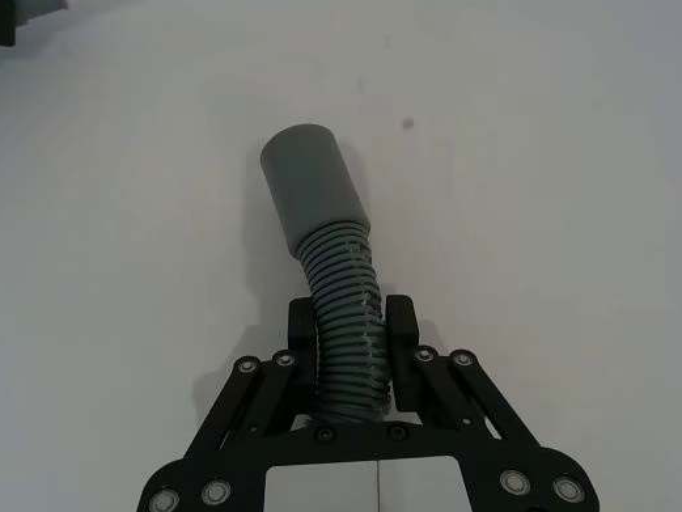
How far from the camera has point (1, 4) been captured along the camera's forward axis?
0.196 meters

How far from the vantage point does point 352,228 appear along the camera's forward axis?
16.9 centimetres

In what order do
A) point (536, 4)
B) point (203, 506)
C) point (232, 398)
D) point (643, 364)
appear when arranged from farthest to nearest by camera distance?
point (536, 4)
point (643, 364)
point (232, 398)
point (203, 506)

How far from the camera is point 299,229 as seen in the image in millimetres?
169

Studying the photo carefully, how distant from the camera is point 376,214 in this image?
0.199 meters

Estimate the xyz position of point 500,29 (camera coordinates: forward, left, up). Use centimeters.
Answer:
(23.5, -7.3, 10.3)

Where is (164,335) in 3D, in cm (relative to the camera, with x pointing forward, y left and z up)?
(18.0, 6.3, -2.8)

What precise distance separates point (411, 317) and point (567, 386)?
0.192ft

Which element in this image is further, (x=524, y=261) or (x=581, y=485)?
(x=524, y=261)

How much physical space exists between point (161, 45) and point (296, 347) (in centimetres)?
15.9

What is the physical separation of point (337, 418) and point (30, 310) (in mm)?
120

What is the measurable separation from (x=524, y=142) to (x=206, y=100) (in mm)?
135

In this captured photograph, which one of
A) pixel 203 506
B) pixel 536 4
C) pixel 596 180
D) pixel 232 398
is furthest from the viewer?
pixel 536 4

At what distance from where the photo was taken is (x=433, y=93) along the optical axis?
0.221 metres

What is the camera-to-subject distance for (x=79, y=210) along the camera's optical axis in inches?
7.88

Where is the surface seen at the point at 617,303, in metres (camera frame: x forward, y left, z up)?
(0.184, -0.099, -0.017)

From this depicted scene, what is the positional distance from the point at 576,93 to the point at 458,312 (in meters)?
0.114

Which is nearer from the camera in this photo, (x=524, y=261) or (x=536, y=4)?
(x=524, y=261)

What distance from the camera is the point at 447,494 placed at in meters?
0.100

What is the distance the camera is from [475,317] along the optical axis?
180mm

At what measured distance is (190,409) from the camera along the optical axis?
0.170 meters

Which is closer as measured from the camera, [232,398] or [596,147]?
[232,398]
